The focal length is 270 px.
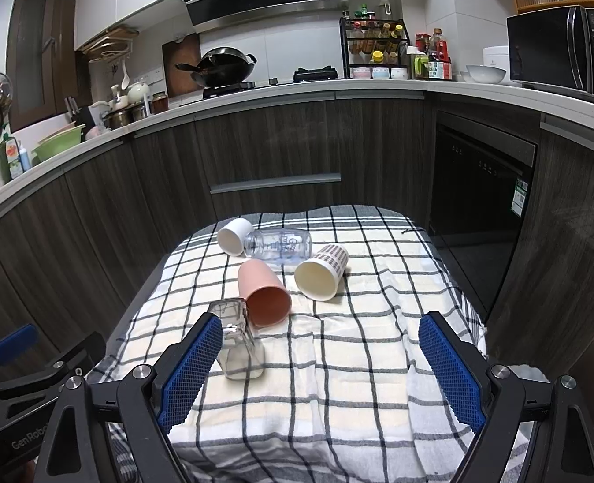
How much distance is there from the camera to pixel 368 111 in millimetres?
965

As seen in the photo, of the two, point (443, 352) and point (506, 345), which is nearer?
point (443, 352)

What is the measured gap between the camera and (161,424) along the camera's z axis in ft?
0.191

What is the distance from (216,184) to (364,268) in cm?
91.4

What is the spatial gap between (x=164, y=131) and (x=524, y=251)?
1390 millimetres

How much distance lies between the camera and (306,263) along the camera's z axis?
0.425m

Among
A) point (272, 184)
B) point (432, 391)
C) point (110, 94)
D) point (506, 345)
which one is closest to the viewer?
point (432, 391)

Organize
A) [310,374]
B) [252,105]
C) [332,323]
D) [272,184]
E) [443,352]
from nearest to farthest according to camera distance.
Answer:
[443,352] < [310,374] < [332,323] < [252,105] < [272,184]

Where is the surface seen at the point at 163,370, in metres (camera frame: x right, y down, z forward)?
(-0.046, 0.043, 0.077)

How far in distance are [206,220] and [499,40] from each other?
1581 millimetres

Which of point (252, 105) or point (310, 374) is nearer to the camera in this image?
point (310, 374)

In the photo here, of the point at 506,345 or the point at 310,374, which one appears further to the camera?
the point at 506,345

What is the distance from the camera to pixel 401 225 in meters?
0.605

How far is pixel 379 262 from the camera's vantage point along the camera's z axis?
1.641 feet

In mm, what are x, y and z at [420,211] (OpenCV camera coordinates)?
(568, -140, 1163)

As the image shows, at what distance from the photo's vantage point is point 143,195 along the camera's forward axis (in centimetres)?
123.8

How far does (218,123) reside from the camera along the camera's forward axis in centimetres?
104.1

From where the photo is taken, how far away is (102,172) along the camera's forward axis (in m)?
0.926

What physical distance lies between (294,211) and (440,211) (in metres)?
0.644

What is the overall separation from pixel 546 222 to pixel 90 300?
1.443 meters

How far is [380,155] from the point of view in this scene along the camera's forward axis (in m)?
1.056

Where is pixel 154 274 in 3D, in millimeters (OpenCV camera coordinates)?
(-776, 175, 1329)

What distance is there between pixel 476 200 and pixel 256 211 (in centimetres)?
92.0
